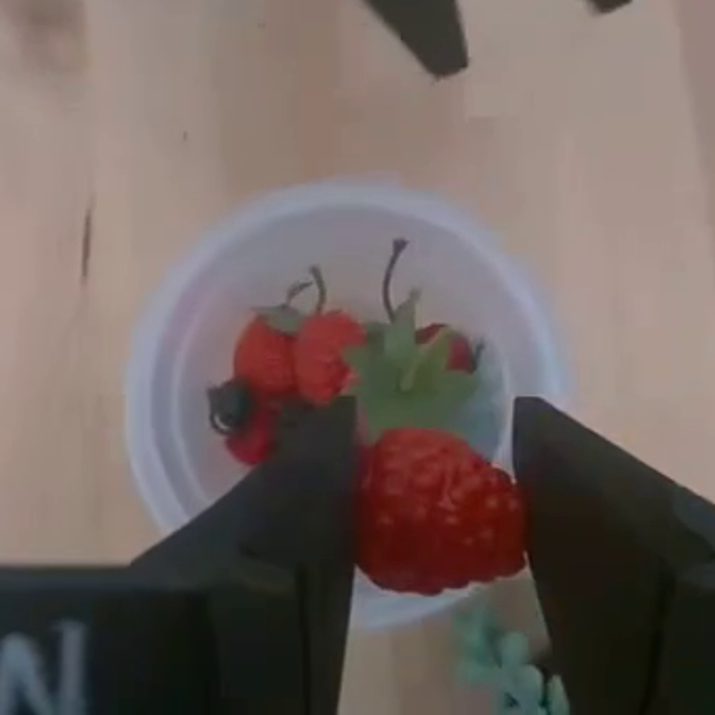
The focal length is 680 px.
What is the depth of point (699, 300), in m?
0.262
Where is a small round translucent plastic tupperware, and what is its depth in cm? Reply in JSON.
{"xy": [182, 336], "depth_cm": 17.8}
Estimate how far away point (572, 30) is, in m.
0.273
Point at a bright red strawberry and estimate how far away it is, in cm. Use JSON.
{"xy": [435, 513], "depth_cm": 9.2}
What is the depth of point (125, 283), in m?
0.242
